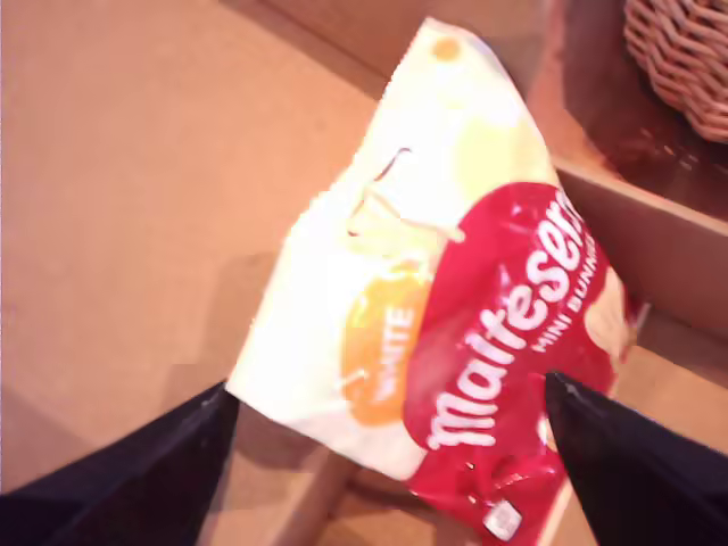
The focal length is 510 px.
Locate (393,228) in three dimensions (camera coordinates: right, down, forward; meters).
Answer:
(0.006, -0.014, 0.140)

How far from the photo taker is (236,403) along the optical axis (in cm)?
12.9

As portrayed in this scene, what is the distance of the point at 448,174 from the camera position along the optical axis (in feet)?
0.48

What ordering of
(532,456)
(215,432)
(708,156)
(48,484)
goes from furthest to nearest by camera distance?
(708,156) → (532,456) → (215,432) → (48,484)

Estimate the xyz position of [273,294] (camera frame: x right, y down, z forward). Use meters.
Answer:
(-0.026, 0.004, 0.135)

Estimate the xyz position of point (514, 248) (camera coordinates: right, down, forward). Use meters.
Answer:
(0.041, -0.009, 0.148)

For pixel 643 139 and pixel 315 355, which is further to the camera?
pixel 643 139

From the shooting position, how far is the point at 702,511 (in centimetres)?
7.7

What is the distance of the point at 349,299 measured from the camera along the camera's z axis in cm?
13.3

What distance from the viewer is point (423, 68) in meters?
0.15

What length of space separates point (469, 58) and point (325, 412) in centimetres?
10.8

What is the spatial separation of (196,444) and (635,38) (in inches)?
10.50

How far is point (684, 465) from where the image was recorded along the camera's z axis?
0.09m

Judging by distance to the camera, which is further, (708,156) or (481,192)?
(708,156)

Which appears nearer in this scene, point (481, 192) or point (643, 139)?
point (481, 192)

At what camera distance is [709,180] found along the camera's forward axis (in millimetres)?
247

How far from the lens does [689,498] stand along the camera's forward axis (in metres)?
0.08

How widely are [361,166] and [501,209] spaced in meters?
0.04

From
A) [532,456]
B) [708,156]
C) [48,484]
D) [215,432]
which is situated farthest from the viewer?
[708,156]

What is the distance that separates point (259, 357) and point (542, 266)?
0.279 ft

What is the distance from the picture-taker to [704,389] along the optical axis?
0.678 ft

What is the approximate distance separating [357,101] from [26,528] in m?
0.25

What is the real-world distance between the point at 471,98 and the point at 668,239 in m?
0.09
